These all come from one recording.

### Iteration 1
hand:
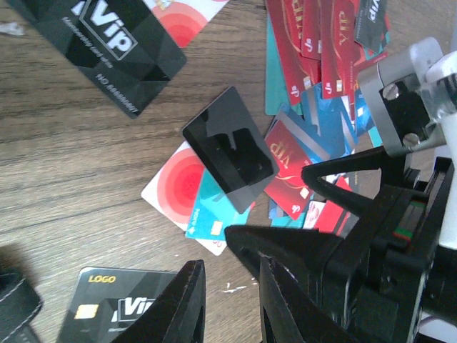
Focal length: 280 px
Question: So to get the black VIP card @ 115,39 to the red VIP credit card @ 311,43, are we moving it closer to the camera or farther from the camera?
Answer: Farther.


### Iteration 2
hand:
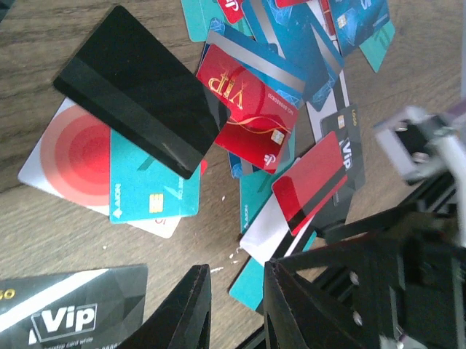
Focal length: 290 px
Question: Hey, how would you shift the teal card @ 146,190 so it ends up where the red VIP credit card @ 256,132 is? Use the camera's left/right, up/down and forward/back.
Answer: 0.066 m to the right, 0.039 m up, 0.038 m forward.

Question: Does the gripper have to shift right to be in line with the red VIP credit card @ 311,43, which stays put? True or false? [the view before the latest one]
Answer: True.

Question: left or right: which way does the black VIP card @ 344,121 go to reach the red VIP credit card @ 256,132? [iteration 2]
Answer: Left.


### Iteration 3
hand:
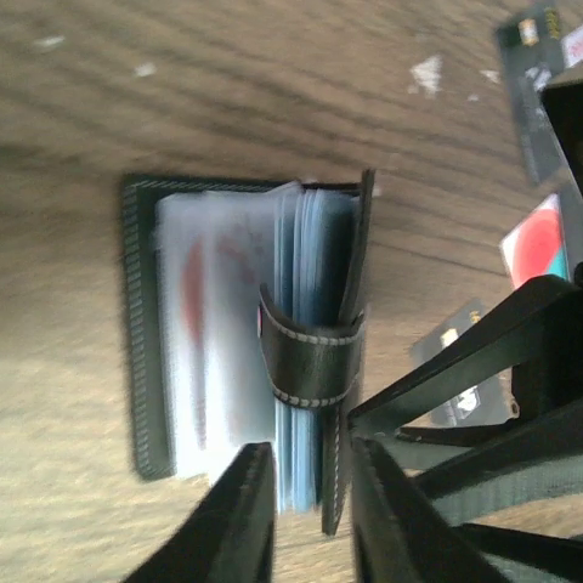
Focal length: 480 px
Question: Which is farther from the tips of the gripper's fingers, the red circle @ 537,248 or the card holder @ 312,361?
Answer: The red circle.

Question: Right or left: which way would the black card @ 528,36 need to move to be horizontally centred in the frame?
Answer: Left.

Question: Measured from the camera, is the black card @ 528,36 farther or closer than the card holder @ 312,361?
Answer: Farther.

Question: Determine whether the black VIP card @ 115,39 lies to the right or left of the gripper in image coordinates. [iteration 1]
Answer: Left.

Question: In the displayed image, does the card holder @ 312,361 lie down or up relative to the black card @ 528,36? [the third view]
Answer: Down.

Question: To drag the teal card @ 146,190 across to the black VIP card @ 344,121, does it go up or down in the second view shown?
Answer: Up.

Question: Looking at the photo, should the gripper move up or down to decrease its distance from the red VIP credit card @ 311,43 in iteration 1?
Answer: Up.

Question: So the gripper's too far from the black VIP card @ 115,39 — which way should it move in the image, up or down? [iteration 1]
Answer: Up.

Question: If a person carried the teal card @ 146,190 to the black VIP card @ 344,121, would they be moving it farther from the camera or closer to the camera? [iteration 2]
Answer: Farther.

